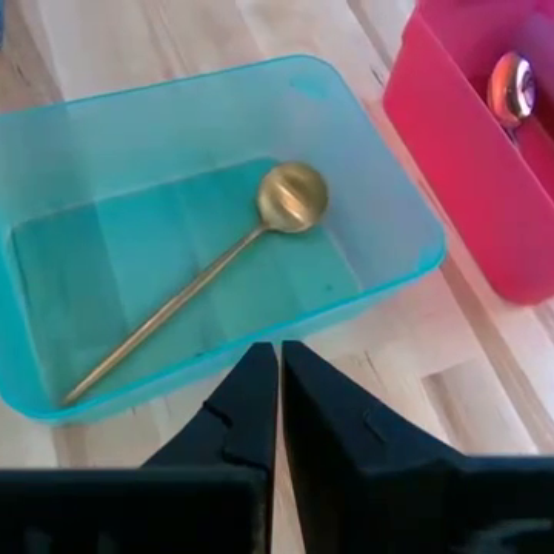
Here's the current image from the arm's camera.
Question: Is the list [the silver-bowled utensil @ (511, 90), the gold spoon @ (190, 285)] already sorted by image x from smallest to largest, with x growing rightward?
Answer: No

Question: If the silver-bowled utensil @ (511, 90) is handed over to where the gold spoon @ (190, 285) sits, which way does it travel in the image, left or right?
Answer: Left

